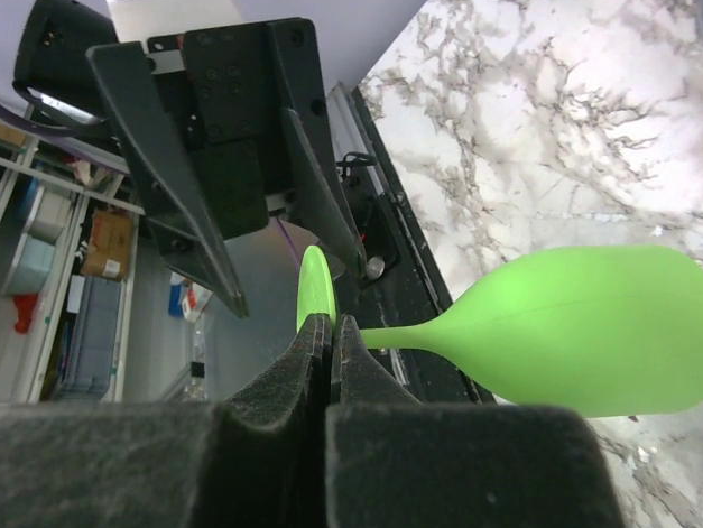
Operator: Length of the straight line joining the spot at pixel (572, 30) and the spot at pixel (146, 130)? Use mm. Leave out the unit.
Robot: 424
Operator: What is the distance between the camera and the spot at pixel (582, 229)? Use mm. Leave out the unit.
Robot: 363
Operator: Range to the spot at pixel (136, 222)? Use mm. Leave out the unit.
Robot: 2581
